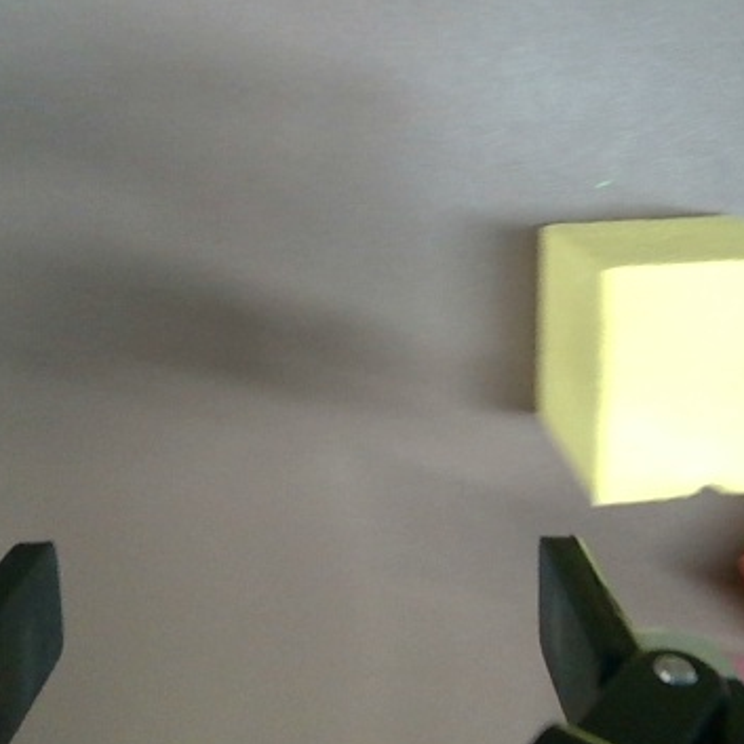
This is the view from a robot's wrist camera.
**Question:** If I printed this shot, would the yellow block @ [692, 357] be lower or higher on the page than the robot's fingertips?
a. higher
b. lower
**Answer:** a.

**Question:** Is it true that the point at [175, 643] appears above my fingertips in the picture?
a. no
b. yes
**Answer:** a.

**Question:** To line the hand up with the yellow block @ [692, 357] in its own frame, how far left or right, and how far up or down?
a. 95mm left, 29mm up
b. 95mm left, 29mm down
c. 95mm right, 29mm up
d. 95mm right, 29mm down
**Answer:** c.

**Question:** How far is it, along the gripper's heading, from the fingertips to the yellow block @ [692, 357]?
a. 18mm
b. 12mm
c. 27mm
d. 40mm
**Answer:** d.

